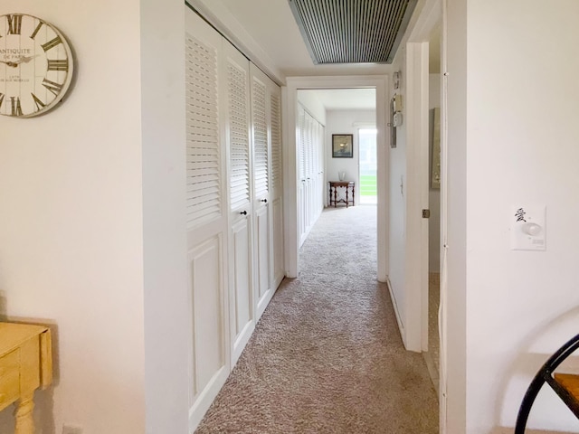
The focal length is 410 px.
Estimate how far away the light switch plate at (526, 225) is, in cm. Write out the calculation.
Edges: (528, 205), (528, 250)
Physical span ≈ 12.7 cm
Span in pixels = 250 - 205 = 45 px
Distance from the camera = focal length * physical span / span in pixels = 410 * 12.7 / 45 = 115.7 cm
